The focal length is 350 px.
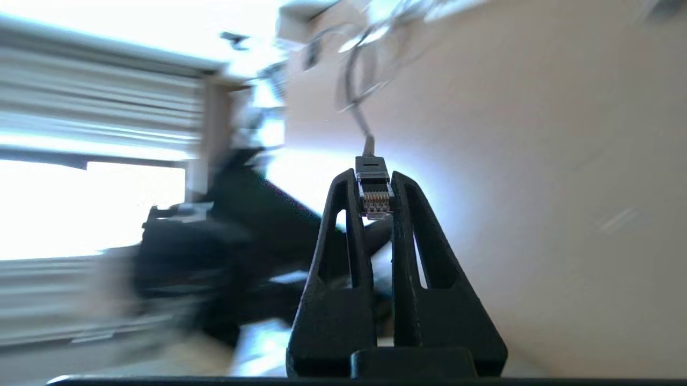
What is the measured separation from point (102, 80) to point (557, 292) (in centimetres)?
244.8

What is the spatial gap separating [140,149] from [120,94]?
1.116 ft

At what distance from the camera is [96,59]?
1992 millimetres

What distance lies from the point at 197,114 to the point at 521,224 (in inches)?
91.09

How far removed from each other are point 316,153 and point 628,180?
68.7 cm

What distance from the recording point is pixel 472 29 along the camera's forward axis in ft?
1.53

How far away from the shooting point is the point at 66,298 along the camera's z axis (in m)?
2.13

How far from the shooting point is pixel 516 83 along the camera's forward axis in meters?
0.41

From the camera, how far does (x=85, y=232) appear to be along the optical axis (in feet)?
7.57

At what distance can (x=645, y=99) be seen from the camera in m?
0.30

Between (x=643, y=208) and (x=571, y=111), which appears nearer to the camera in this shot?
(x=643, y=208)

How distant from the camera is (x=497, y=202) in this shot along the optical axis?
422 millimetres

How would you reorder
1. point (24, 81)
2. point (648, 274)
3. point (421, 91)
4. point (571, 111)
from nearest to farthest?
point (648, 274)
point (571, 111)
point (421, 91)
point (24, 81)

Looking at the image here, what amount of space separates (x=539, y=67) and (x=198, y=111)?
2.29 m

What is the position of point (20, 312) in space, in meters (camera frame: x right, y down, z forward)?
(-1.930, 0.702, 2.047)

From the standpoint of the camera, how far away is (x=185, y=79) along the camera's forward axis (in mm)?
2194

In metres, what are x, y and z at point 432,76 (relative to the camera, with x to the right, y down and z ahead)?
(0.134, -0.180, 0.531)

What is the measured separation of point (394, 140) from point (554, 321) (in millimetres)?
366

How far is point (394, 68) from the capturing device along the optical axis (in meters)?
0.62

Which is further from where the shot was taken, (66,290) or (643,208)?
(66,290)

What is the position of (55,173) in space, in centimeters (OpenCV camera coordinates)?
(-182.4, -13.2, 215.9)

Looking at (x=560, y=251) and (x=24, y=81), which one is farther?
(x=24, y=81)

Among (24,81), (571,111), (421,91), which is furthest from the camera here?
(24,81)
